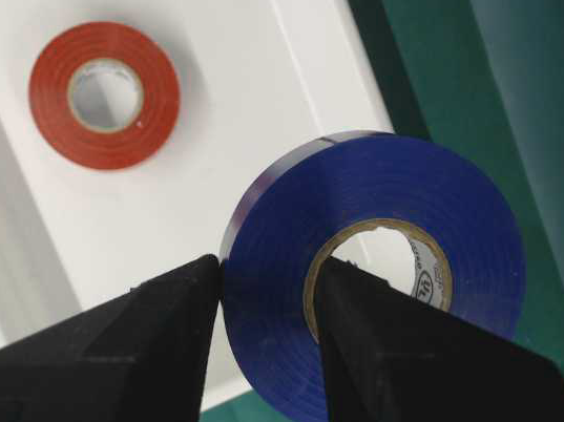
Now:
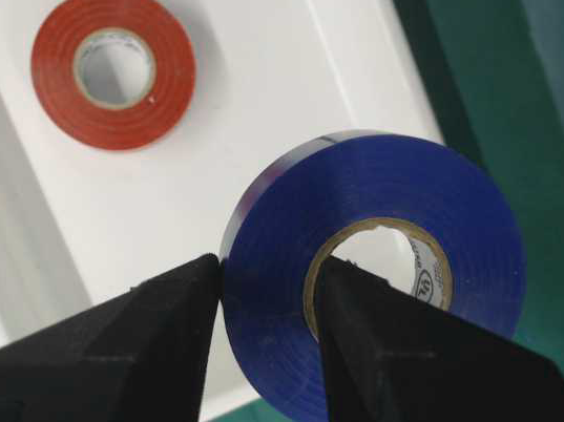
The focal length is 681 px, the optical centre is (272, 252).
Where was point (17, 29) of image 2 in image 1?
[15, 58]
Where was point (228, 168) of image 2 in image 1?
[210, 186]
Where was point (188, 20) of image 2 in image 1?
[173, 50]
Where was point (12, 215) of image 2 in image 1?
[9, 229]
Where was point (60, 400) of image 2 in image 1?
on the gripper
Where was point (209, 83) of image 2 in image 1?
[193, 108]
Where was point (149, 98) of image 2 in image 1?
[137, 122]
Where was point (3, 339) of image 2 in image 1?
[1, 343]
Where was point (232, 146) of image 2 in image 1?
[214, 166]
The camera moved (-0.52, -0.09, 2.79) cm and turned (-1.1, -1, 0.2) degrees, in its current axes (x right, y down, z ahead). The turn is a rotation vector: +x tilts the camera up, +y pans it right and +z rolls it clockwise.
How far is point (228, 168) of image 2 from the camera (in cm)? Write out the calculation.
In image 1: (210, 186)
Lens distortion: small
With the camera's turn undone = (210, 186) rotated by (1.1, 1, -0.2) degrees = (222, 173)
Parallax in x = 222 - 228 = -6 px, too small to triangulate
Estimated depth: about 33.9 cm
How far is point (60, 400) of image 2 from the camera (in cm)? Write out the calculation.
In image 1: it moves with the camera, so can't triangulate
Estimated depth: about 8.0 cm
